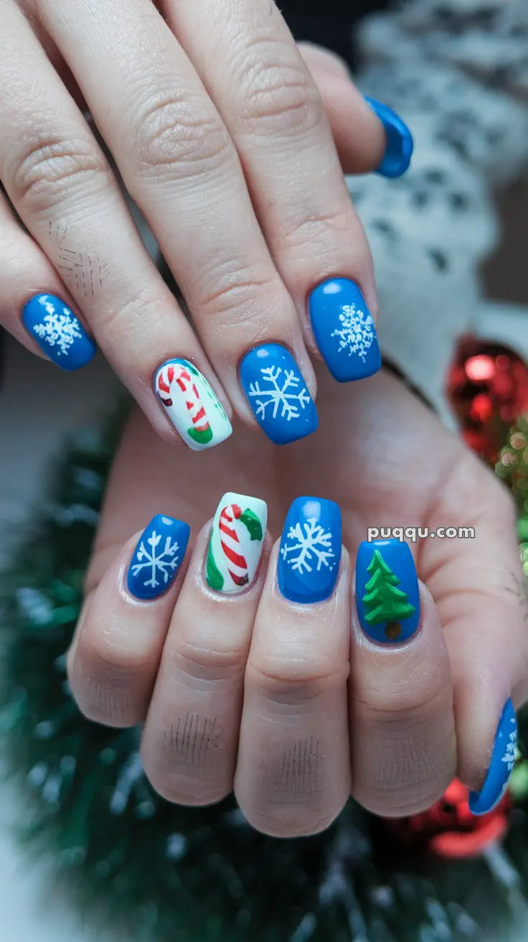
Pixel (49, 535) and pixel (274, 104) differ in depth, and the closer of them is pixel (274, 104).
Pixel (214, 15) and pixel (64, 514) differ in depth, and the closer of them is pixel (214, 15).
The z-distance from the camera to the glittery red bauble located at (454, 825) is 21.9 centimeters.
